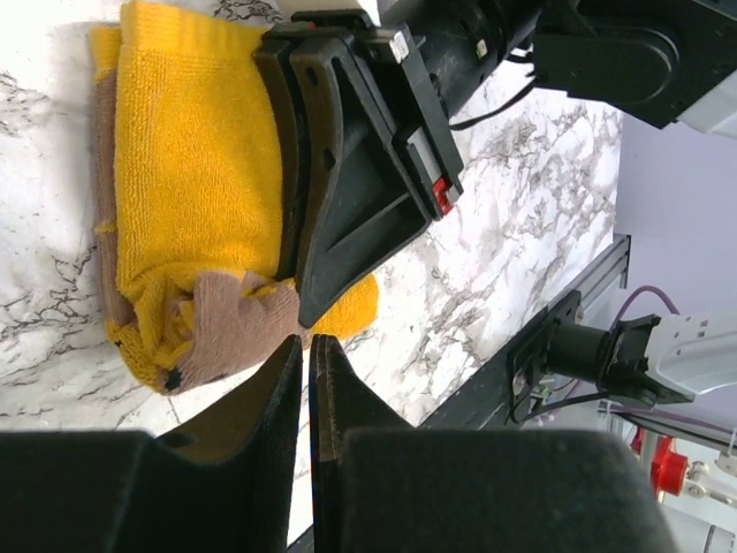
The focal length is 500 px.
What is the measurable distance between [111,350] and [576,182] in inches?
21.89

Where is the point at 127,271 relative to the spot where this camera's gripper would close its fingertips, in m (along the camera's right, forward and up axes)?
(-0.074, 0.036, 0.022)

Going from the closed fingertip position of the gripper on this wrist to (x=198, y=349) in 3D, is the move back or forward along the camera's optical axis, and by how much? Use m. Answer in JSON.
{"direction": "forward", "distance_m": 0.037}

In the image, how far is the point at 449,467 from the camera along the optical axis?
0.03 m

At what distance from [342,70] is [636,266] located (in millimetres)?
762

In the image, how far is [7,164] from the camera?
0.530 ft

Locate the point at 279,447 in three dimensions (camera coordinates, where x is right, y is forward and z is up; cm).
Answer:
(-1.6, 8.5, -3.0)

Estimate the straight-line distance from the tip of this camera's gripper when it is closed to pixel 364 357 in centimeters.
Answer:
19.6

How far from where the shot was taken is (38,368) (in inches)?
7.05

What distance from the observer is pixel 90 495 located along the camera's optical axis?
30 mm

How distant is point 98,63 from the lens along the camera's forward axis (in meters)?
0.18

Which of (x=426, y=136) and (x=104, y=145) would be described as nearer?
(x=104, y=145)

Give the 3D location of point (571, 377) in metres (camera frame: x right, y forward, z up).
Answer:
(0.231, 0.586, -0.115)

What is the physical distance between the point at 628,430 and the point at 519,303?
493mm

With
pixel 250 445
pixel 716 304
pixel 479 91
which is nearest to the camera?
pixel 250 445

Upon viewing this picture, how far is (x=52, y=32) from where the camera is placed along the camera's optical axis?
0.544 ft

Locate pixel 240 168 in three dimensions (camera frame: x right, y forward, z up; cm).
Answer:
(-5.6, 21.2, 4.6)

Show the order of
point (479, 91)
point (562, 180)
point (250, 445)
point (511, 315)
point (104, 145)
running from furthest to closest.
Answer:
point (562, 180)
point (511, 315)
point (479, 91)
point (104, 145)
point (250, 445)

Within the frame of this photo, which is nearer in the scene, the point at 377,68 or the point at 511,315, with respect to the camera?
the point at 377,68

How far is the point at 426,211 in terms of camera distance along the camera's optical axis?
240 mm

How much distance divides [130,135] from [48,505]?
174 millimetres

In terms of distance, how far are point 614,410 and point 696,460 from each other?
0.79m

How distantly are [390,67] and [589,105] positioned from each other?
1.579ft

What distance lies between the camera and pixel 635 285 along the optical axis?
0.83 meters

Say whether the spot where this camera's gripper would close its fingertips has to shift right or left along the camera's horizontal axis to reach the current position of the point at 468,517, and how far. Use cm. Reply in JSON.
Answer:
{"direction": "right", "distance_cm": 2.5}

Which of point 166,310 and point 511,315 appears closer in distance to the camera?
point 166,310

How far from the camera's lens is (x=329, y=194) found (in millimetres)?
211
